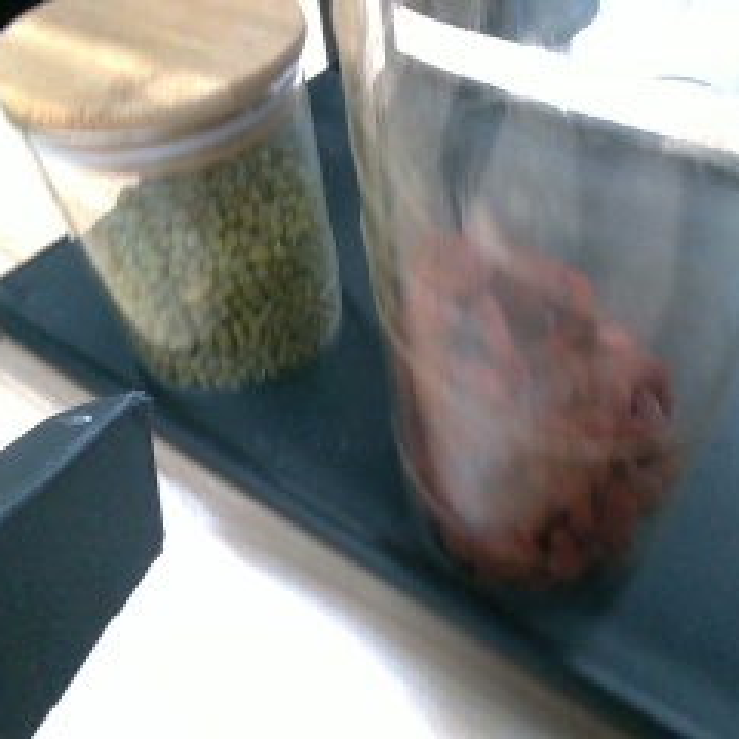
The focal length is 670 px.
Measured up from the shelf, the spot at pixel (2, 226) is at 0 millimetres.
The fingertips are 59 millimetres off the shelf.
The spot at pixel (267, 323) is 26 millimetres above the shelf.
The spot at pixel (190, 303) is 38 millimetres above the shelf.
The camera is 149 millimetres above the shelf.
